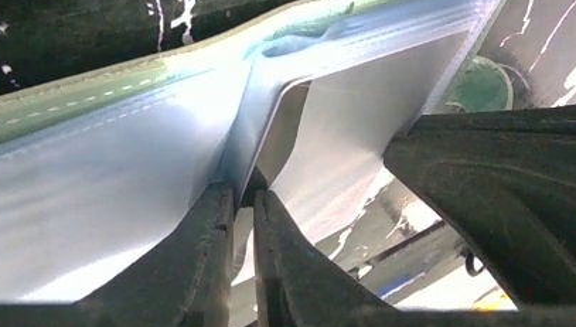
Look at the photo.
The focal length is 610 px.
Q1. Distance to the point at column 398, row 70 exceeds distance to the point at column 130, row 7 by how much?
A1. ~2.0 in.

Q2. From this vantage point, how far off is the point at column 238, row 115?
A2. ~4.9 in.

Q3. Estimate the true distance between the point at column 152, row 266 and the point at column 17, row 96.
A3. ~1.3 in.

